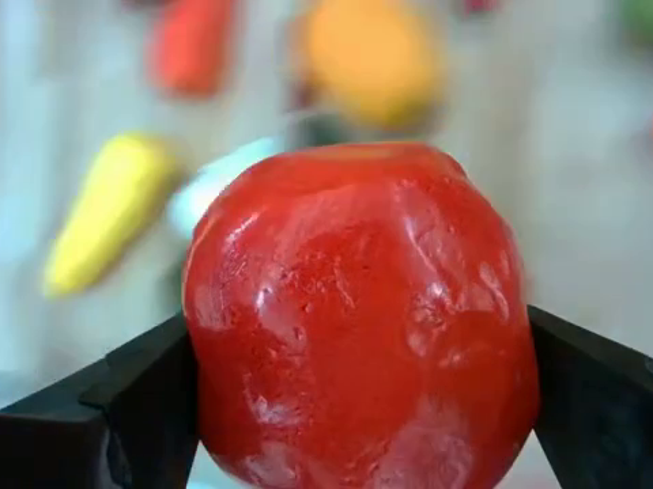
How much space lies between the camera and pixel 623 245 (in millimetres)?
214

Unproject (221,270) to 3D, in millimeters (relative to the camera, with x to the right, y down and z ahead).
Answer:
(-20, 5, 81)

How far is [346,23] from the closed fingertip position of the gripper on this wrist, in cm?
16.1

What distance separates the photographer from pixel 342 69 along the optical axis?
21.6 cm

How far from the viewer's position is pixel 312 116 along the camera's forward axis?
0.257 m

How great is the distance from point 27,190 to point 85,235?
94 millimetres

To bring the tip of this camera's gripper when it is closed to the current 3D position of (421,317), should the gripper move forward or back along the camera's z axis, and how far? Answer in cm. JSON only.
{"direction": "back", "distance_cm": 2.9}

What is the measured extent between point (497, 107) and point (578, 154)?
0.046 meters

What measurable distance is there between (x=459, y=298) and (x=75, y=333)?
0.308 meters

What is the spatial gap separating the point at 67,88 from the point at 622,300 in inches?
14.46

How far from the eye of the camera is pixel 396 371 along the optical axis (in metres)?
0.080

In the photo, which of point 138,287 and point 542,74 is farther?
point 138,287

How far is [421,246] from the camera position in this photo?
80mm

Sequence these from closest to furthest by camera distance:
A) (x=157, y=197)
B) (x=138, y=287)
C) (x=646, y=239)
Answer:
1. (x=646, y=239)
2. (x=157, y=197)
3. (x=138, y=287)

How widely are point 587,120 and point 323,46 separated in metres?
0.135

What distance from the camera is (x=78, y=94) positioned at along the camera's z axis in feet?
1.002

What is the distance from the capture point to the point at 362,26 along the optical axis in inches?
8.12

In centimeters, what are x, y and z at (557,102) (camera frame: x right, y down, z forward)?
(11.6, -7.1, 22.2)

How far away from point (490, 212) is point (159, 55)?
0.235 metres

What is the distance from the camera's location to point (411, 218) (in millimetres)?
80

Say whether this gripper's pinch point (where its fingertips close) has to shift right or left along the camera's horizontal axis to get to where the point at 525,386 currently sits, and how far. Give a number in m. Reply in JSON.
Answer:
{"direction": "right", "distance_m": 0.030}

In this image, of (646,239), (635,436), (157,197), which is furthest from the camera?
(157,197)

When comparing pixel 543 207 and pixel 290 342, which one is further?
pixel 543 207

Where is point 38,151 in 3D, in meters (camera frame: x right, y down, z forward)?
(-0.209, -0.068, 0.315)

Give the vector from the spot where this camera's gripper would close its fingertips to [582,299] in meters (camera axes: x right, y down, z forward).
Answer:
(0.119, 0.007, 0.110)

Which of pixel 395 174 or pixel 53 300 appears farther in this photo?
pixel 53 300

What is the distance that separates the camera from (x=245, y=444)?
0.277ft
